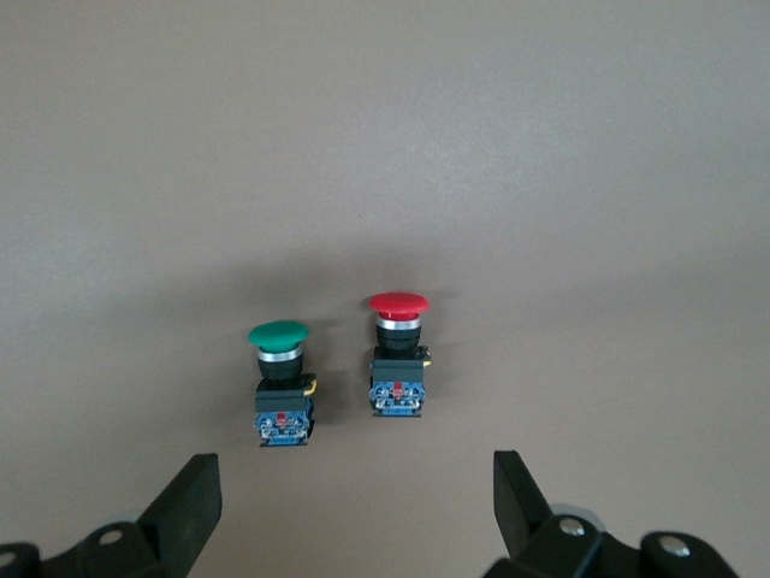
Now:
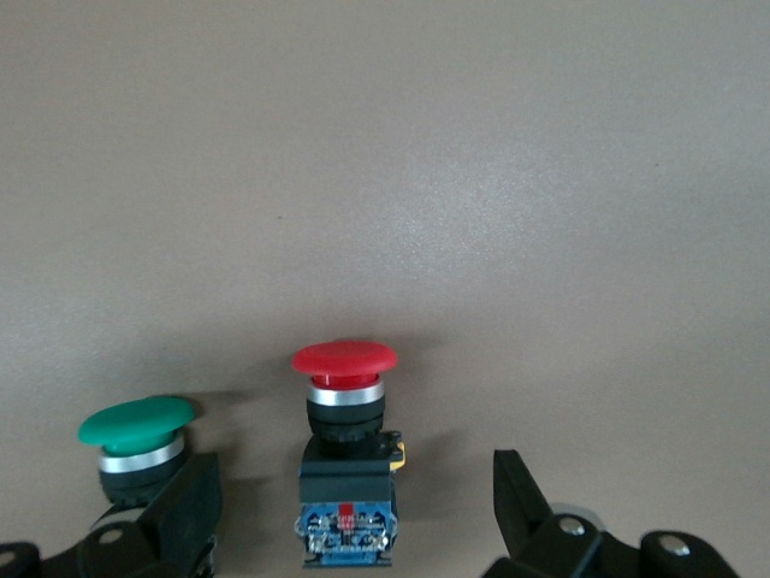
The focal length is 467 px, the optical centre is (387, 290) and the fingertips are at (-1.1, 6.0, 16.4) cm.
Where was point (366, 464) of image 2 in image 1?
[409, 362]
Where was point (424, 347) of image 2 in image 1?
[444, 297]
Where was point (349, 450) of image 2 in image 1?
[400, 354]
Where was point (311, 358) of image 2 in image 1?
[380, 302]
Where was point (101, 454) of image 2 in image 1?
[259, 350]
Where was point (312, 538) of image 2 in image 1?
[378, 401]
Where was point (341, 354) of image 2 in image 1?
[397, 301]
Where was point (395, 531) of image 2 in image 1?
[424, 398]
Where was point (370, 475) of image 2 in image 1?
[412, 368]
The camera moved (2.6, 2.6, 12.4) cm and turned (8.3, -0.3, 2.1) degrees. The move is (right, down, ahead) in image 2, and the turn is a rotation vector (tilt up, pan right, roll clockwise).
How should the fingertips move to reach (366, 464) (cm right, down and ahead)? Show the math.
In image 1: (409, 362)
Lens distortion: small
Corrected for the turn = (409, 362) rotated by (-8.3, 0.3, -2.1) degrees = (416, 432)
Shift in x = 416 - 366 = 50 px
Pixels from centre = 416 - 387 = 29 px
Depth = (focal length × move right - pixels from centre × move ahead) / shift = (467 × 2.6 - 29 × 12.4) / 50 = (1214.2 - 359.6) / 50 = 854.6 / 50 = 17.1 cm
Right of the camera = (x - centre x) × depth / focal length = (366 - 387) × 17.1 / 467 = -0.8 cm
Down from the camera = (y - centre y) × depth / focal length = (464 - 290) × 17.1 / 467 = 6.4 cm
From the fingertips = (right, down, depth) - fingertips = (-0.8, 6.4, 17.1) - (-1.1, 6.0, 16.4) = (0.3, 0.4, 0.7) cm
Would the fingertips close on that exact spot? maybe
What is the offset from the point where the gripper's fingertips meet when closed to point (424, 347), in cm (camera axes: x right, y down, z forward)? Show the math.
In image 1: (444, 297)
Lens distortion: small, but there's too little parallax to triangulate reliably
Estimated depth ≈ 19.4 cm
Right of the camera = (x - centre x) × depth / focal length = (424 - 387) × 19.4 / 467 = 1.5 cm
Down from the camera = (y - centre y) × depth / focal length = (347 - 290) × 19.4 / 467 = 2.4 cm
From the fingertips = (right, down, depth) - fingertips = (1.5, 2.4, 19.4) - (-1.1, 6.0, 16.4) = (2.6, -3.6, 3.0) cm
Would the fingertips close on that exact spot? no
